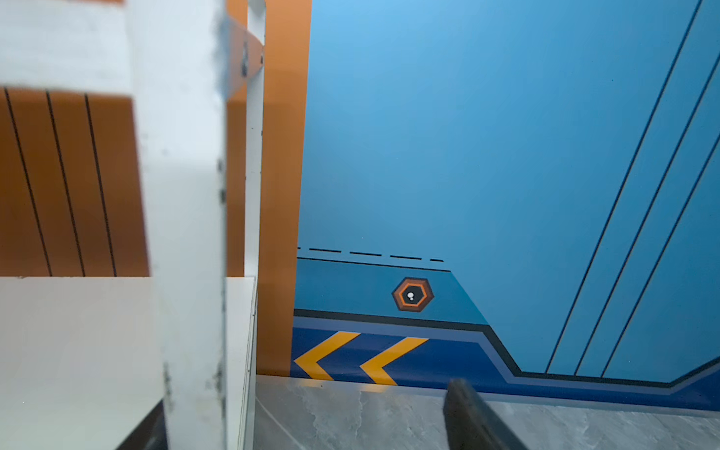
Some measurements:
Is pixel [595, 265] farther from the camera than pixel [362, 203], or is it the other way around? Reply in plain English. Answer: Of pixel [595, 265] and pixel [362, 203], the one with the larger depth is pixel [595, 265].
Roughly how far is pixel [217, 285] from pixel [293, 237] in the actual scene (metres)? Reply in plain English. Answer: The distance from pixel [217, 285] to pixel [293, 237] is 0.304 metres.
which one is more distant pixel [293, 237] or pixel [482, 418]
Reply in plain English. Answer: Checking pixel [293, 237] against pixel [482, 418], the farther from the camera turns out to be pixel [293, 237].
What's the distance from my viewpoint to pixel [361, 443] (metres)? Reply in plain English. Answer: The depth of pixel [361, 443] is 0.349 metres.
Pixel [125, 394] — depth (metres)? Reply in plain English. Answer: As far as I can tell, pixel [125, 394] is 0.166 metres from the camera.
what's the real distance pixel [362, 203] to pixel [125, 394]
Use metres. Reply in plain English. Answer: The straight-line distance between pixel [362, 203] and pixel [125, 394] is 0.240 metres.
